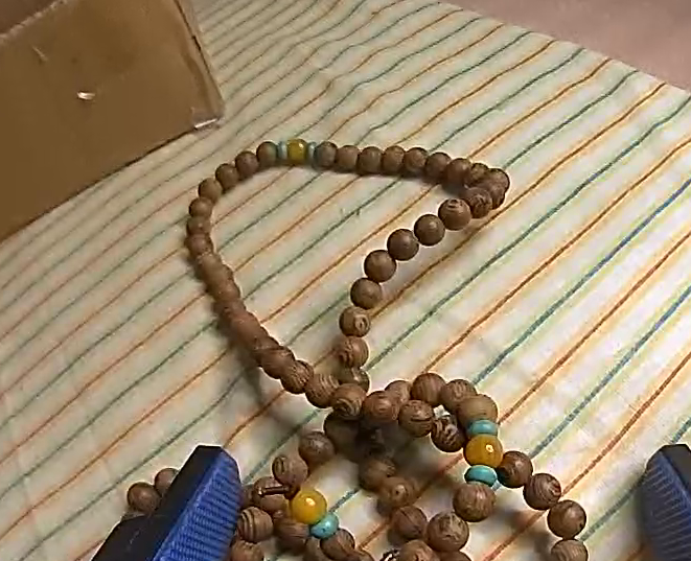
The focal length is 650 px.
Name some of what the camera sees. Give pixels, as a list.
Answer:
- long brown wooden bead necklace [349, 361]

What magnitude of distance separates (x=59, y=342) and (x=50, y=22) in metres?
0.083

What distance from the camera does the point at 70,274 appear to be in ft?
0.568

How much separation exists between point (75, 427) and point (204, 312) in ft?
0.140

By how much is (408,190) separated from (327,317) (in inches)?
1.60

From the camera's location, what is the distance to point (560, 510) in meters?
0.099

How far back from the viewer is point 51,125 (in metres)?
0.169

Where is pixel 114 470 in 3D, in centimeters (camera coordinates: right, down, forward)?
(-5.3, 4.2, 13.4)

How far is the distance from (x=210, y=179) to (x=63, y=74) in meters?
0.052

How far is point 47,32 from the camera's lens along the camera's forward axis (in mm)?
146

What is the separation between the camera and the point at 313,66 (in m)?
0.200

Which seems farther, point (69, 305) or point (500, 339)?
point (69, 305)

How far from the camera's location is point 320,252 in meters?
0.155

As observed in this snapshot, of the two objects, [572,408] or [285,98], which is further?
[285,98]

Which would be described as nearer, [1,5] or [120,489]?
[120,489]

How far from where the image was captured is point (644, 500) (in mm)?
101

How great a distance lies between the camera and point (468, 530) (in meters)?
0.105

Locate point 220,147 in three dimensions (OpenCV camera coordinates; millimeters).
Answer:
(-38, -40, 189)
